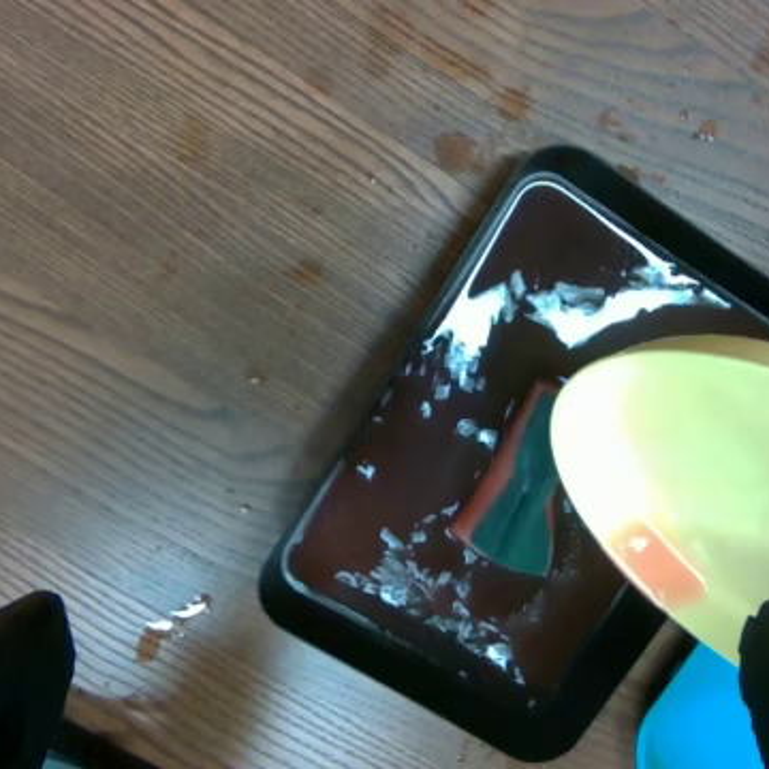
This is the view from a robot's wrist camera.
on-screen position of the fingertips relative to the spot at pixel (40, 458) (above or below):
below
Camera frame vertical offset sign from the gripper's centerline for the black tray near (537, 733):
down
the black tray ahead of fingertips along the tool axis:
18.8 cm
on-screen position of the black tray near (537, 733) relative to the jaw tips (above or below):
below
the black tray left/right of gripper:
right
